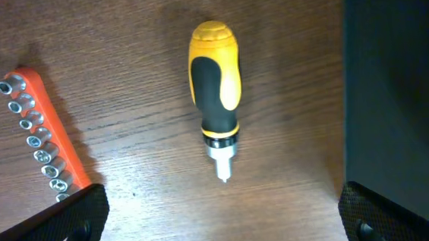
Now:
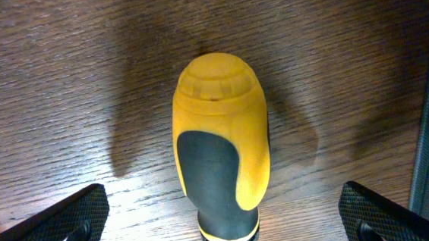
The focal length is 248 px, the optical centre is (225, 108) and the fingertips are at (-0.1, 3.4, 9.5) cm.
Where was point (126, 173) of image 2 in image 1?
[160, 99]
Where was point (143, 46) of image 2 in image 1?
[175, 19]
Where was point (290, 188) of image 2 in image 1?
[261, 116]
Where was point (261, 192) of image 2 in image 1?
[235, 99]
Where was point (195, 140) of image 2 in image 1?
[199, 61]
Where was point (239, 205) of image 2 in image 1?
[223, 104]
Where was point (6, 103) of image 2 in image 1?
[97, 51]
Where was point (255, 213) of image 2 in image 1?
[233, 114]
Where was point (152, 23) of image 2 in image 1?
[180, 6]
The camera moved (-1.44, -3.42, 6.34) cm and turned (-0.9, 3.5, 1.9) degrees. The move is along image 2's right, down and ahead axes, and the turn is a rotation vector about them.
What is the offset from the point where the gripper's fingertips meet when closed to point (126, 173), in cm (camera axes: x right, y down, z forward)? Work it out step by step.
Same point in image 1: (160, 99)
Lens distortion: small
Without the rotation = (160, 99) rotated by (0.9, -3.5, -1.9) degrees = (143, 97)
Disparity in y = 97 - 173 = -76 px
Pixels from centre = 97 - 108 = -11 px
Depth = (focal length * move down - pixels from centre * move ahead) / disparity = (248 * (-3.42) - (-11) * 6.34) / (-76) = (-848.16 - (-69.74)) / (-76) = -778.42 / (-76) = 10.2 cm
Right of the camera = (x - centre x) * depth / focal length = (126 - 225) * 10.2 / 248 = -4.1 cm
Down from the camera = (y - centre y) * depth / focal length = (173 - 108) * 10.2 / 248 = 2.7 cm
Offset = (right, down, depth) - fingertips = (-4.1, 2.7, 10.2) - (-0.1, 3.4, 9.5) = (-4.0, -0.7, 0.7) cm
Between the fingers? maybe
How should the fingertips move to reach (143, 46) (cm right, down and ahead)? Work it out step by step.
Same point in image 1: (175, 19)
Lens distortion: small
Without the rotation = (175, 19) rotated by (0.9, -3.5, -1.9) degrees = (156, 15)
Disparity in y = 15 - 46 = -31 px
Pixels from centre = 15 - 108 = -93 px
Depth = (focal length * move down - pixels from centre * move ahead) / disparity = (248 * (-3.42) - (-93) * 6.34) / (-31) = (-848.16 - (-589.62)) / (-31) = -258.54 / (-31) = 8.3 cm
Right of the camera = (x - centre x) * depth / focal length = (143 - 225) * 8.3 / 248 = -2.7 cm
Down from the camera = (y - centre y) * depth / focal length = (46 - 108) * 8.3 / 248 = -2.1 cm
Offset = (right, down, depth) - fingertips = (-2.7, -2.1, 8.3) - (-0.1, 3.4, 9.5) = (-2.6, -5.5, -1.2) cm
Between the fingers? no
